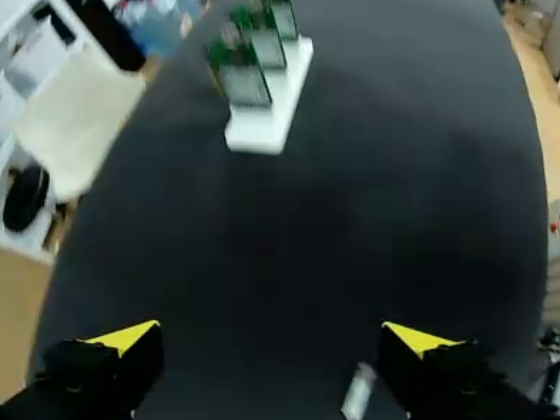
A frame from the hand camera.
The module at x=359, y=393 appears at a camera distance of 25 centimeters.
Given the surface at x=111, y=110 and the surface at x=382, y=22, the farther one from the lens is the surface at x=111, y=110.
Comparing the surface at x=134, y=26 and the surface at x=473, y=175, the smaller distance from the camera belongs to the surface at x=473, y=175.
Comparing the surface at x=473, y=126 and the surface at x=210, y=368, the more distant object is the surface at x=473, y=126.
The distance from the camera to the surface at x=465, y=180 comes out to 32 centimeters.
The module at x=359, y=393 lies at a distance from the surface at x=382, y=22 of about 58 centimeters.
